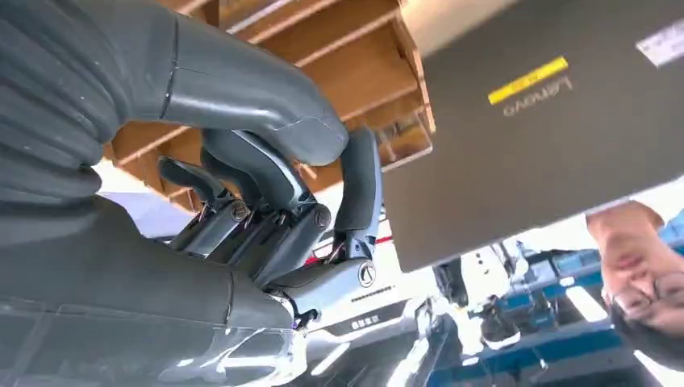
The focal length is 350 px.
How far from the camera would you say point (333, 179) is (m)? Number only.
0.275
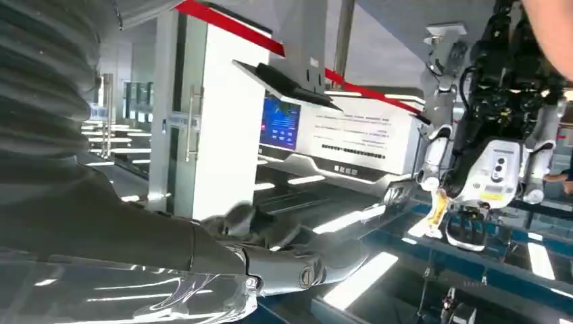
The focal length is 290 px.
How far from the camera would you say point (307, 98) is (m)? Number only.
1.165
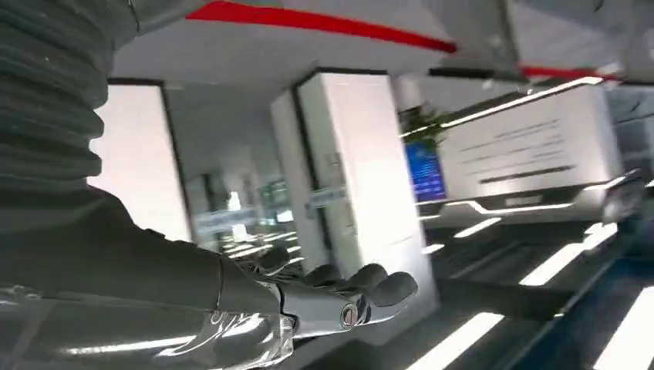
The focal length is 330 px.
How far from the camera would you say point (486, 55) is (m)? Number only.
1.010
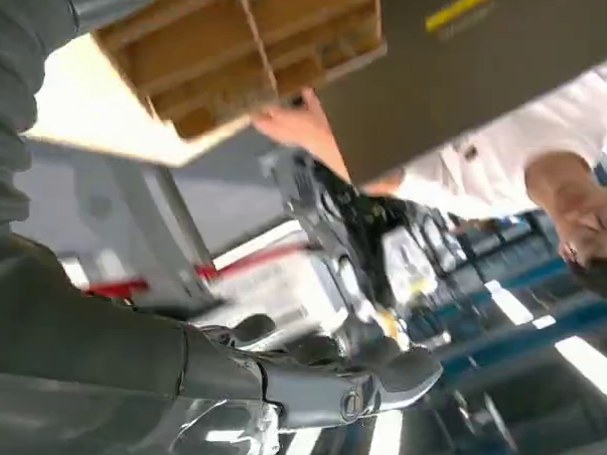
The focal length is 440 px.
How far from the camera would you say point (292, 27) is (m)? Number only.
0.328
